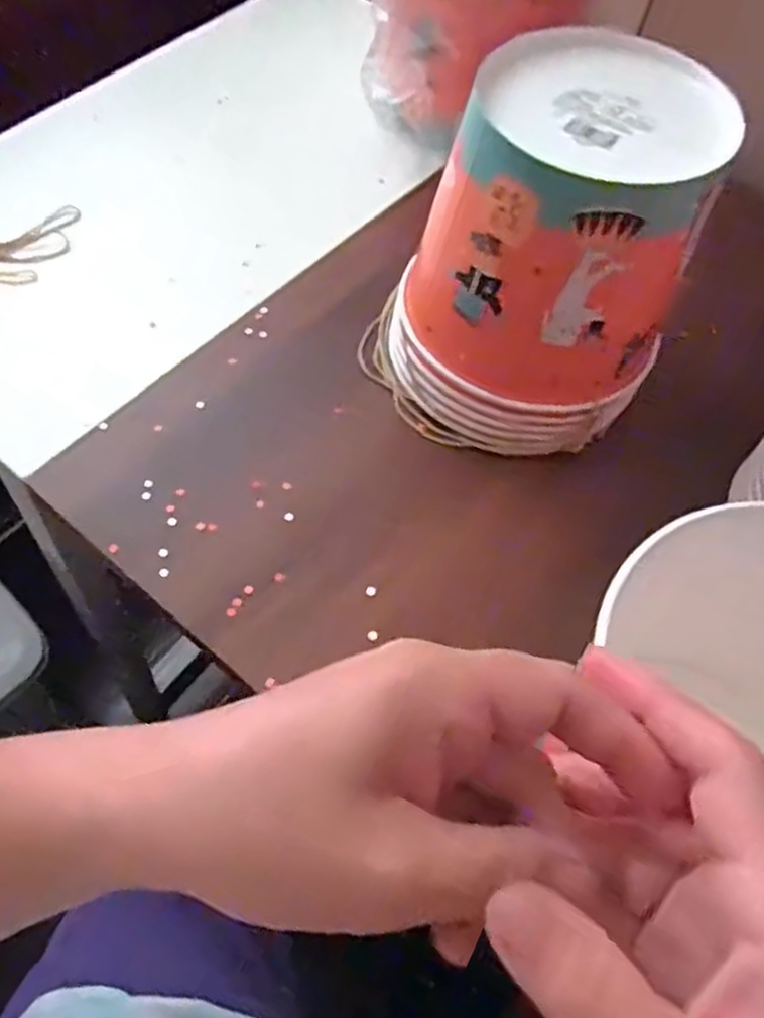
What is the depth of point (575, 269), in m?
0.37
